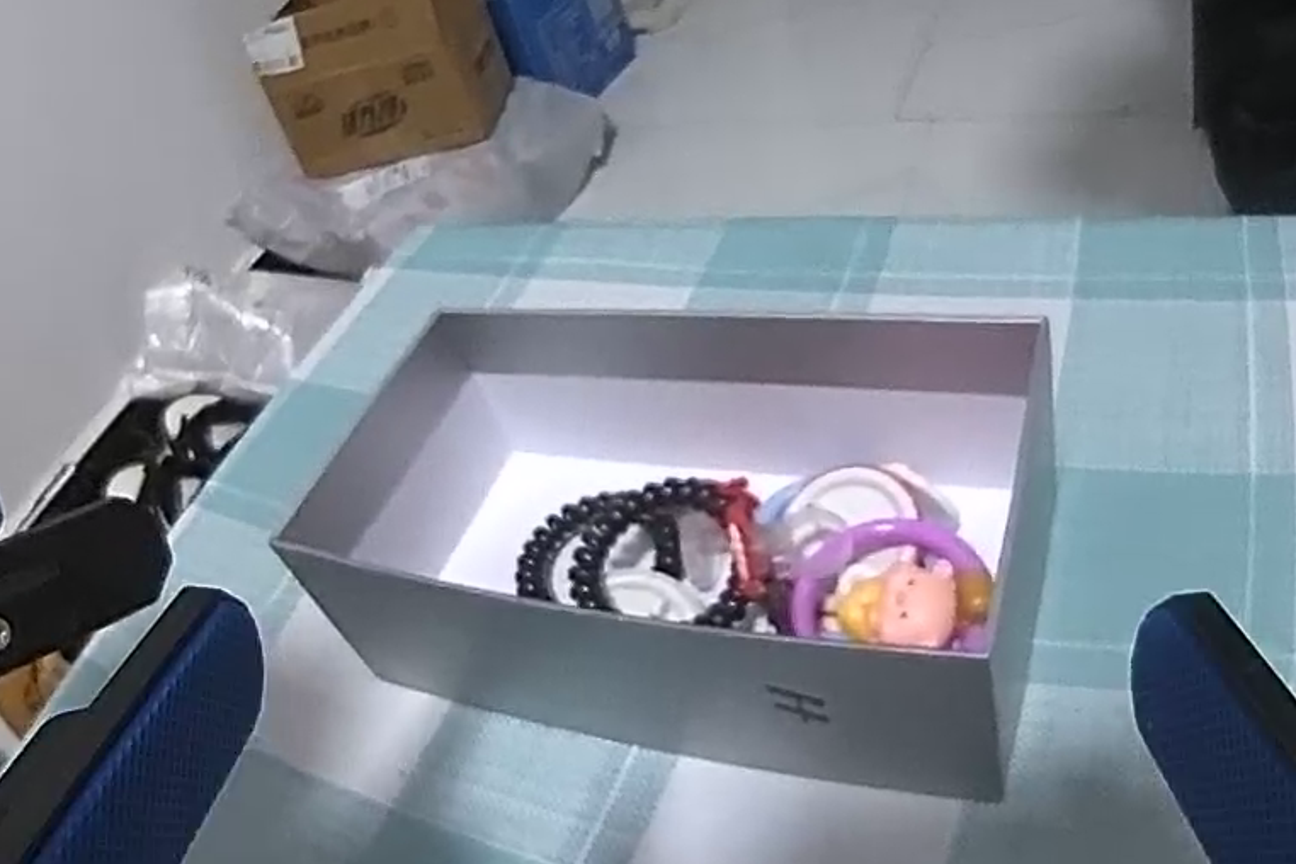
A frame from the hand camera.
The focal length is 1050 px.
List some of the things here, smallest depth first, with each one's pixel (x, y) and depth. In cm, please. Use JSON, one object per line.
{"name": "purple ring toy", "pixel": [815, 574], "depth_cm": 25.2}
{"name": "black bead bracelet", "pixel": [592, 526], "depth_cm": 28.5}
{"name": "cardboard box", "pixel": [407, 540], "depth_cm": 29.8}
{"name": "white plastic bag", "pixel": [237, 334], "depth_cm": 108.5}
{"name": "white plastic bag", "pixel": [548, 138], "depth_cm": 127.5}

